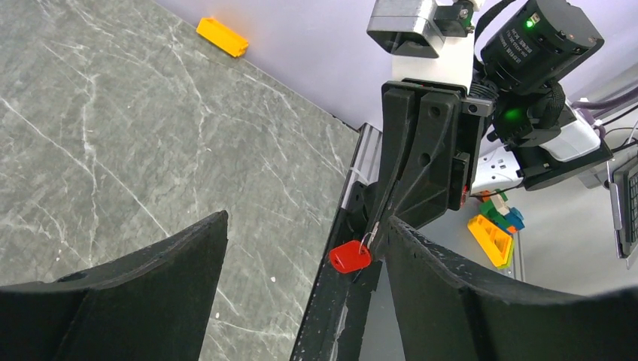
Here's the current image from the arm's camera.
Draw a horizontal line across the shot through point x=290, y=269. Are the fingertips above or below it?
In the shot, the fingertips are above point x=290, y=269.

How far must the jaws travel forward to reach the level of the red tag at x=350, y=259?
The axial distance from the jaws to the red tag at x=350, y=259 is 0.032 m.

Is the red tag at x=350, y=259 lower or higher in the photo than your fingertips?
The red tag at x=350, y=259 is lower in the photo.

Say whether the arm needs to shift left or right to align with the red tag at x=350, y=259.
Measured against the claw, the red tag at x=350, y=259 lies right.

